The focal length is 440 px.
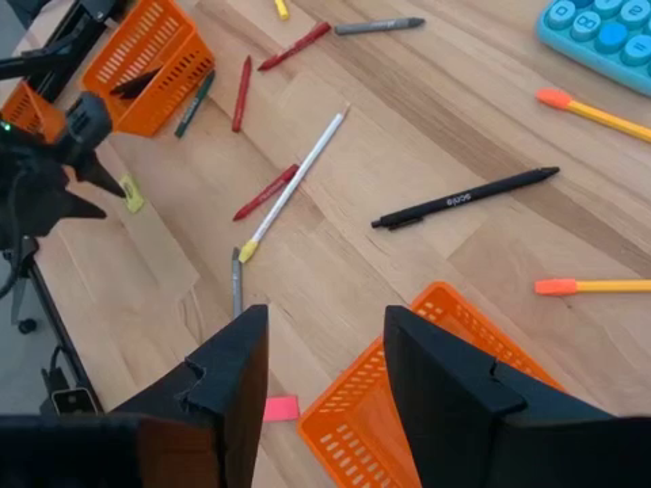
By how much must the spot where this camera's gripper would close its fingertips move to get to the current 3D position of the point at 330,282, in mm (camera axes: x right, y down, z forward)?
(2, 15, 286)

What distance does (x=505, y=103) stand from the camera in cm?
36.6

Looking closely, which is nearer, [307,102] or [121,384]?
[307,102]

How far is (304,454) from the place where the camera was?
1.226 ft

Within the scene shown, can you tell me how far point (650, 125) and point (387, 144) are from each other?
0.187 m

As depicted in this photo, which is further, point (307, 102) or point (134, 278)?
point (134, 278)

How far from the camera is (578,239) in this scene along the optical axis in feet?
1.071

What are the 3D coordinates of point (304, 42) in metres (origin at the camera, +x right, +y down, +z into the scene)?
(-0.022, -0.209, 0.455)

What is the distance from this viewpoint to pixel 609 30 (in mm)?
320

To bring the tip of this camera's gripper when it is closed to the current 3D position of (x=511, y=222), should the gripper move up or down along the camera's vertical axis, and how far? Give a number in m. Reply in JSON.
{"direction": "up", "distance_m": 0.035}

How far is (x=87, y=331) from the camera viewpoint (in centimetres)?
50.9

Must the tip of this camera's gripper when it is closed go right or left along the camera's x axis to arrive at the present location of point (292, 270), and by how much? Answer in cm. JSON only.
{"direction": "left", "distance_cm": 3.3}

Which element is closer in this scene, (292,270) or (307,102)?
(292,270)

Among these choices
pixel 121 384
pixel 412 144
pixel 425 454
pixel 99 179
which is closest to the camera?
pixel 425 454

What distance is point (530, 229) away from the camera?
1.115 feet

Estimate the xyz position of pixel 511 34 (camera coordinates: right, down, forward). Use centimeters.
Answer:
(15.3, -17.3, 37.5)

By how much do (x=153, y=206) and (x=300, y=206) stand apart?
0.638ft

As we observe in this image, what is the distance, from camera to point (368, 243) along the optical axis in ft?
1.274

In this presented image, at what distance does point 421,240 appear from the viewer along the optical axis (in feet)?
1.216

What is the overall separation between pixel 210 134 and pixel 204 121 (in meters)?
0.022

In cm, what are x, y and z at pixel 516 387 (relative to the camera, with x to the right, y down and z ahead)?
(2.9, 2.2, 6.8)

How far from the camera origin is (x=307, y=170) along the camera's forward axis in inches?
16.81

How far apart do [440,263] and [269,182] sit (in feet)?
0.614

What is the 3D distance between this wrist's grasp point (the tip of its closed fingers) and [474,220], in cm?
27.6

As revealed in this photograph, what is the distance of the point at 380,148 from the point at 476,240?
0.118 meters

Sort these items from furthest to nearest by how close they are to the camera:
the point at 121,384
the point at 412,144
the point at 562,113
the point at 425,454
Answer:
the point at 121,384
the point at 412,144
the point at 562,113
the point at 425,454

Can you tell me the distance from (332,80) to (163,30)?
251mm
